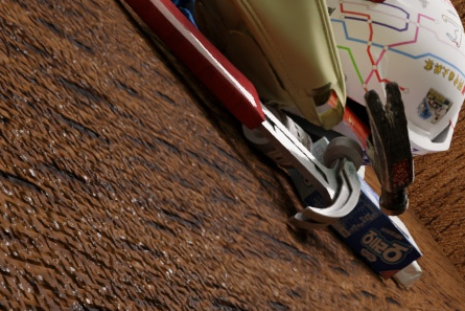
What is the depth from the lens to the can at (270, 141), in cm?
94.5
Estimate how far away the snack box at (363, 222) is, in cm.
105.7
